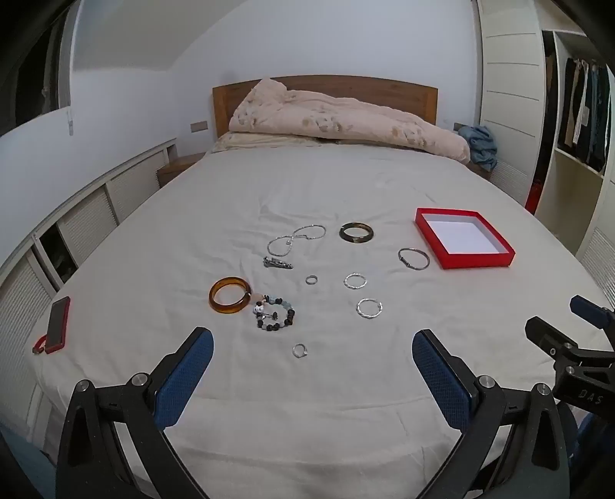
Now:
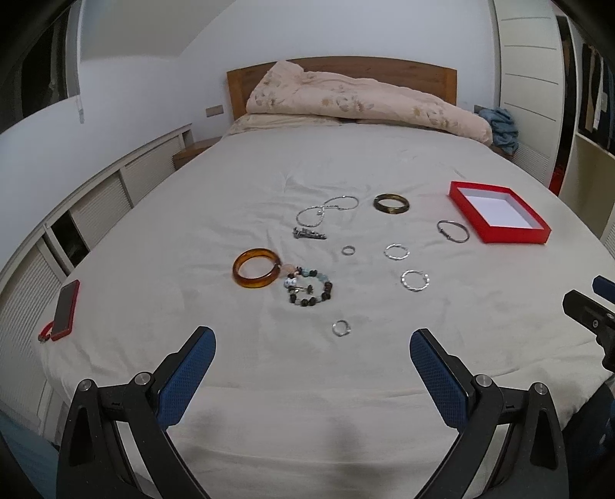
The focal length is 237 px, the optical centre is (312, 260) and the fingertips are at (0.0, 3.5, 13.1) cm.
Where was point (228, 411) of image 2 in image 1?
[210, 419]
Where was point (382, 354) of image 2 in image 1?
[335, 374]
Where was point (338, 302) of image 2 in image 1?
[299, 328]
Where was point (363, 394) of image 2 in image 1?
[319, 407]
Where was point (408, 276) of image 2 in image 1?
[363, 304]
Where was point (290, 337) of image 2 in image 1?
[258, 357]
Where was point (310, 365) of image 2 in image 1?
[273, 381]
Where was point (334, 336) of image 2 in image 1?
[293, 358]
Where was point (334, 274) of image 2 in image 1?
[297, 302]
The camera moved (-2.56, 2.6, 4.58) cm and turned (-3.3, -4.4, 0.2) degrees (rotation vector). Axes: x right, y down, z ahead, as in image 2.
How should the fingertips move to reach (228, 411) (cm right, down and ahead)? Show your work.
In image 1: (210, 419)
Lens distortion: too large to triangulate
Depth ≈ 19.2 cm
Right of the camera ≈ -8.5 cm
Down from the camera ≈ 15.3 cm
Offset = (right, down, depth) - fingertips = (-8.5, 15.3, 19.2) - (0.0, 3.5, 13.1) = (-8.5, 11.8, 6.1) cm
Would closing now pinch that exact spot? no
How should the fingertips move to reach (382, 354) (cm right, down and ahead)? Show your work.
In image 1: (335, 374)
Lens distortion: too large to triangulate
Depth ≈ 23.3 cm
Right of the camera ≈ 7.5 cm
Down from the camera ≈ 10.1 cm
Offset = (right, down, depth) - fingertips = (7.5, 10.1, 23.3) - (0.0, 3.5, 13.1) = (7.5, 6.6, 10.2) cm
Would closing now pinch that exact spot? no
